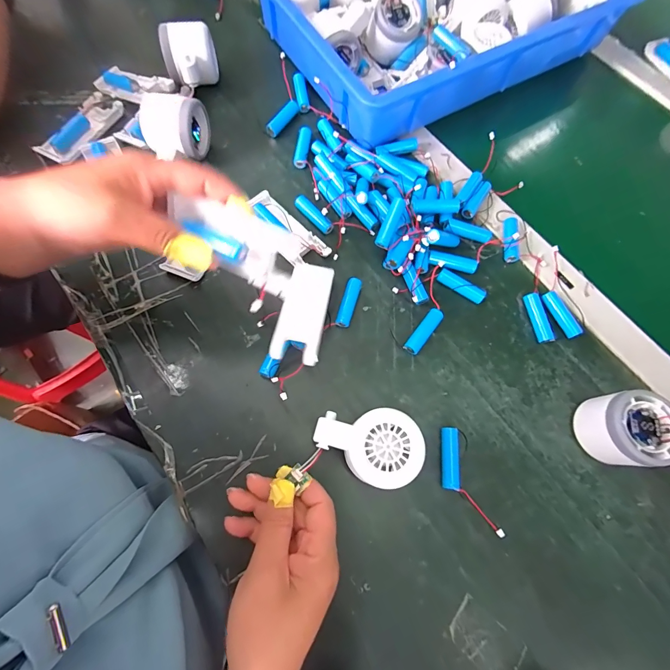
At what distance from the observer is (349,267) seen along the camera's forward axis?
0.369 m

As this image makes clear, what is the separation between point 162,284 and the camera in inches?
13.79

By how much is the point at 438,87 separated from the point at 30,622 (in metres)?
0.515

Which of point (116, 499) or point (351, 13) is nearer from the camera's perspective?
point (116, 499)

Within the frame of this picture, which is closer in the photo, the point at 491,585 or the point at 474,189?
the point at 491,585

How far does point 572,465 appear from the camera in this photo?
0.312 metres

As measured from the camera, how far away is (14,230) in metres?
0.222

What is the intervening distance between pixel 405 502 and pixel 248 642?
0.151m

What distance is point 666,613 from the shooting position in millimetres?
274

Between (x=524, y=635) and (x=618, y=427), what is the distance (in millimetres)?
177

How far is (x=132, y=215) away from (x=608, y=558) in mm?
443

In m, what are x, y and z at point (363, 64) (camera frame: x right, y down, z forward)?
(0.035, -0.335, 0.427)

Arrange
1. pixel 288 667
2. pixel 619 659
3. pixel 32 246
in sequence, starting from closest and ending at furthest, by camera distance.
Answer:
pixel 288 667 → pixel 32 246 → pixel 619 659

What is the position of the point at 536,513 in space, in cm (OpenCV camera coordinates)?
(17.3, 15.4, 29.6)

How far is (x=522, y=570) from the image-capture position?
277mm

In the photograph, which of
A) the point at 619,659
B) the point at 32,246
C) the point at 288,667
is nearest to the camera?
the point at 288,667

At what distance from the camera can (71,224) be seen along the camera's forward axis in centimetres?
21.4

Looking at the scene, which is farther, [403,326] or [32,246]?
[403,326]

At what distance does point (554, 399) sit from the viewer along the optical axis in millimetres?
330

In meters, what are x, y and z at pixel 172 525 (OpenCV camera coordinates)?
(-0.132, 0.156, 0.281)

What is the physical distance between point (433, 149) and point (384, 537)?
423 mm

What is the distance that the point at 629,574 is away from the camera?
0.932ft

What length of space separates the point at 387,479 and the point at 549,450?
0.169 metres
